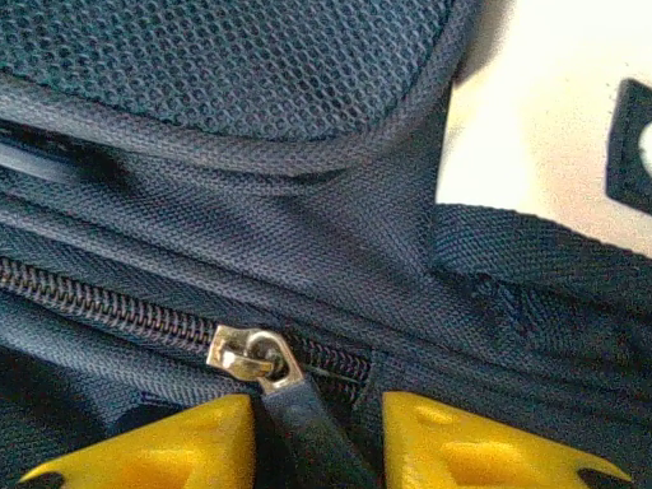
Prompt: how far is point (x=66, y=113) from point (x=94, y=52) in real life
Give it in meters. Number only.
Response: 0.011

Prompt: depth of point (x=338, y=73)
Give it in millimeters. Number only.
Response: 83

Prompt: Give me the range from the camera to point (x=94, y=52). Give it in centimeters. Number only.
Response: 7.3

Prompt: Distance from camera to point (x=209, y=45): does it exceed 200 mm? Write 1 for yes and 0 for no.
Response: 0

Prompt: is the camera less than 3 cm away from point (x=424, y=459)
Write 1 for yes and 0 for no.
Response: 0

